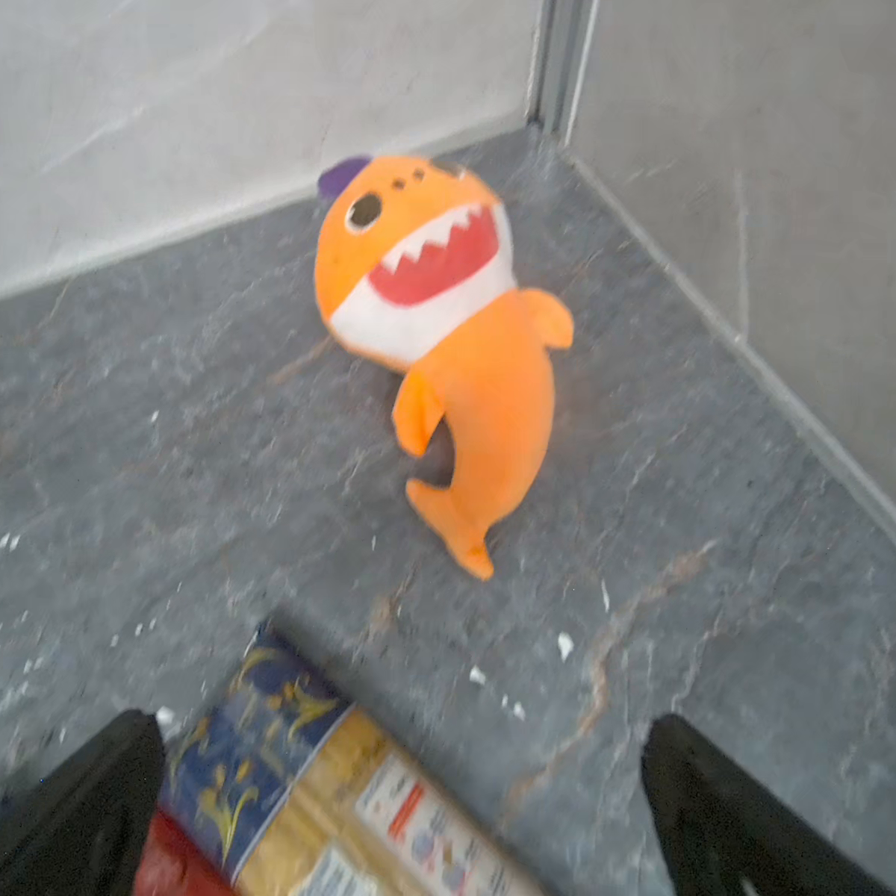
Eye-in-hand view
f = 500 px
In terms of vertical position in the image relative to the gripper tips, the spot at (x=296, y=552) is further up.
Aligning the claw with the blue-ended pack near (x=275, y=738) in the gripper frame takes 5 centimetres to the left and 12 centimetres down.
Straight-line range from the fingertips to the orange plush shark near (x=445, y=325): 21 centimetres.
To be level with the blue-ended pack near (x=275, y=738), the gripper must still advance 8 centimetres.
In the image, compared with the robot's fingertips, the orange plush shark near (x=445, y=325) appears higher.
